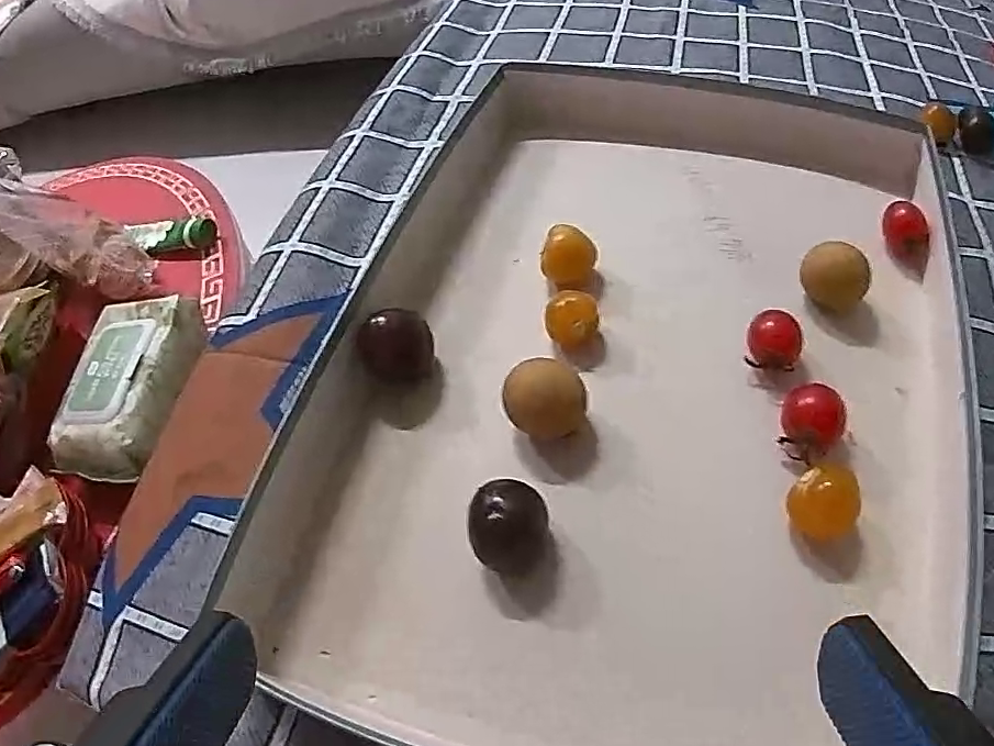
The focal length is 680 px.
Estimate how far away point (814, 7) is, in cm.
38.2
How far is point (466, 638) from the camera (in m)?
0.197
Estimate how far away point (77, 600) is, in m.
0.387
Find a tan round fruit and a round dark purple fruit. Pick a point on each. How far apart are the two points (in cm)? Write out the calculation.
Tan round fruit: at (540, 392), depth ≈ 21.1 cm
Round dark purple fruit: at (504, 516), depth ≈ 19.2 cm
Gap in the image plane ≈ 3.8 cm
Depth gap = 21.1 − 19.2 = 1.9 cm
Straight-line distance = √(gap in the image plane² + depth gap²) = √(3.8² + 1.9²) = 4.2 cm
